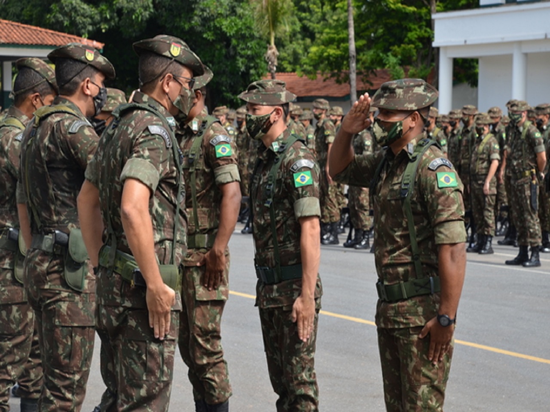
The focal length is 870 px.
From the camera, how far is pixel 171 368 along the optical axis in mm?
4031

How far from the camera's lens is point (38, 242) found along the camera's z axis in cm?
504

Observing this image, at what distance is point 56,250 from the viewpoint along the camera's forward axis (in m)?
4.99

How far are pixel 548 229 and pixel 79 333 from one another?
10924 millimetres

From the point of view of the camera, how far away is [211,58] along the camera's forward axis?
34719mm

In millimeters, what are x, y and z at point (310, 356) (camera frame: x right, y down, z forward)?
(198, 850, 4914)

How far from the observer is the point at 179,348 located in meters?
5.53

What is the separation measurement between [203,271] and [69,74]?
1.48 m

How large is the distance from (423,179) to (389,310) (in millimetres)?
689

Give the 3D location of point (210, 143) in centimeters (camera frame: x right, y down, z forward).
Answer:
(-42, -40, 563)

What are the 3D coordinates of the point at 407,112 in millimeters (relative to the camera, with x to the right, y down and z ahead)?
(678, -476, 4438)

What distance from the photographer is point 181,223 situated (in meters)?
4.13

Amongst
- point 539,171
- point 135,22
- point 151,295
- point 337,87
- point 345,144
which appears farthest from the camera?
point 337,87

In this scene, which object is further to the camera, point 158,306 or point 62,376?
point 62,376

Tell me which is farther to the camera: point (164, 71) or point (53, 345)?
point (53, 345)

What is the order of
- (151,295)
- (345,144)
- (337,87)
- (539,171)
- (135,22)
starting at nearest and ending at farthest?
(151,295)
(345,144)
(539,171)
(135,22)
(337,87)

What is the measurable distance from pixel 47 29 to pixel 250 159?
18509mm

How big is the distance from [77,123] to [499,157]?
10.9 m

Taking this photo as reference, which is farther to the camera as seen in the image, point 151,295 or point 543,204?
point 543,204

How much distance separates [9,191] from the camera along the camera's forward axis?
6039 mm

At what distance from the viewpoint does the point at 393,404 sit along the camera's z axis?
4473mm

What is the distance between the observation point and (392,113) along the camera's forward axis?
4.45m

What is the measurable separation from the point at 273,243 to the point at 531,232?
8542mm
